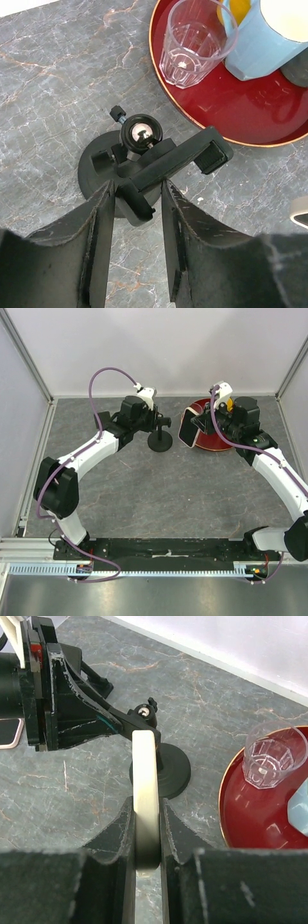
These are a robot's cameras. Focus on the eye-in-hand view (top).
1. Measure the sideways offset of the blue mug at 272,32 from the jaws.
That's 14.5 cm to the right.
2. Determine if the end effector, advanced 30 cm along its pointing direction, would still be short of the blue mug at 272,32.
no
